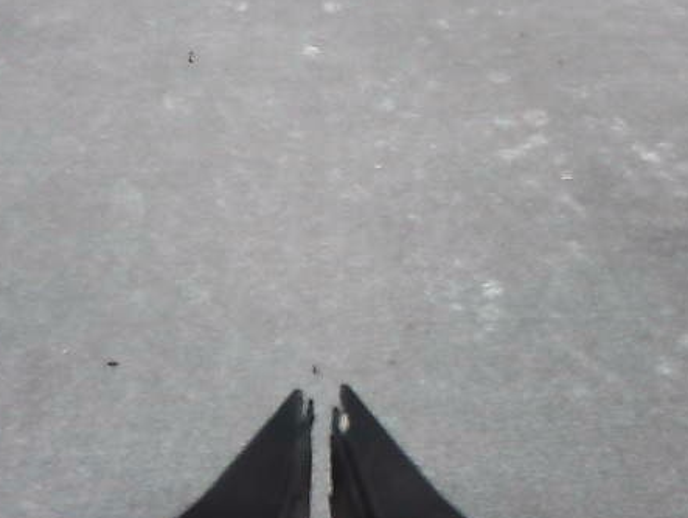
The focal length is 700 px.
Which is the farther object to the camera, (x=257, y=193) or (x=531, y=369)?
(x=257, y=193)

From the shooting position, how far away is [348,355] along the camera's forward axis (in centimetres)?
26.5

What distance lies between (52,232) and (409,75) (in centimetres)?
24.0

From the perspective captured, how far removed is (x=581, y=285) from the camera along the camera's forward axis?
30.3 cm

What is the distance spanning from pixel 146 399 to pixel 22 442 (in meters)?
0.041

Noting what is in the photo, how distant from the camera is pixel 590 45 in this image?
486mm

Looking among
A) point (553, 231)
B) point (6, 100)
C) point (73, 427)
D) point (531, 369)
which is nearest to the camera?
point (73, 427)

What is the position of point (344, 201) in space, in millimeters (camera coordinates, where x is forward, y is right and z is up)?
(338, 0, 28)

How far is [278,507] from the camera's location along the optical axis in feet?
0.281

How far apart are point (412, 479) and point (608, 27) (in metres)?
0.494

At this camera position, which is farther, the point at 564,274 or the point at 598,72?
the point at 598,72

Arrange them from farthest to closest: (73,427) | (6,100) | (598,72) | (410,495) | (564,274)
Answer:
1. (598,72)
2. (6,100)
3. (564,274)
4. (73,427)
5. (410,495)

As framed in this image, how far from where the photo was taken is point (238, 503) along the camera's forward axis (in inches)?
3.41

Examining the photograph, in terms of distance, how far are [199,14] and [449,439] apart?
0.372m

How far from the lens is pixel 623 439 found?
246mm

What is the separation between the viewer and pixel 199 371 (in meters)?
0.255

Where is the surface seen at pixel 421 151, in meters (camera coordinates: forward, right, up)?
(0.375, 0.041, 0.057)

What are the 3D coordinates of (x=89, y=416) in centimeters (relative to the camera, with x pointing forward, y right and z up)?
(23.8, -8.6, -5.3)

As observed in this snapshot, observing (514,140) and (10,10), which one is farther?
(10,10)

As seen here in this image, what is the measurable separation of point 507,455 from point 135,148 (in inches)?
9.38

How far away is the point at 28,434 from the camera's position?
0.759ft

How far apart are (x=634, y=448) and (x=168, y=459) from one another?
0.155 meters

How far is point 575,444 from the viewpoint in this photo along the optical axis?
0.797 ft
